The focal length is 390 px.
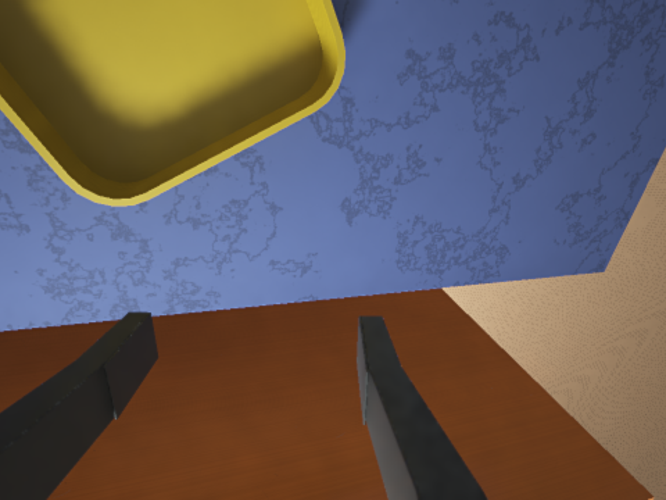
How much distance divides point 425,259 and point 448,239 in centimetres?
3.5

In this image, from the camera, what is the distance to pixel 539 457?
0.588m

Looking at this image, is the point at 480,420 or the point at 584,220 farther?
the point at 480,420

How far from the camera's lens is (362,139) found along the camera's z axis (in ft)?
1.213

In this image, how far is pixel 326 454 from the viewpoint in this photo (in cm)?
54.7

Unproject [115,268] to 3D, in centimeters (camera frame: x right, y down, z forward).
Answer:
(-19.6, 1.7, 34.8)

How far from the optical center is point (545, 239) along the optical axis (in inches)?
20.35

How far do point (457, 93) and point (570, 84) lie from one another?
0.135 metres

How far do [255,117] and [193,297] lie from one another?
0.185 metres

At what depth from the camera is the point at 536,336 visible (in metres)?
1.825

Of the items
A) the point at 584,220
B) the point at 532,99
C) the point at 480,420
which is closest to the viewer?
the point at 532,99

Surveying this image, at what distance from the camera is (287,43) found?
0.308 meters

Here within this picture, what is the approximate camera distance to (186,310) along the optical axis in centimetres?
39.2

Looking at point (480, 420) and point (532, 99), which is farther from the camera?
point (480, 420)

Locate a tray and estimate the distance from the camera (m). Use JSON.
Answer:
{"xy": [143, 79], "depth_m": 0.287}

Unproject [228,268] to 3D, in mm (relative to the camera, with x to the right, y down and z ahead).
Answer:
(-104, 19, 386)

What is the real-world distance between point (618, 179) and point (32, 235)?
637mm

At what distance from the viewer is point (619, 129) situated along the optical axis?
470mm
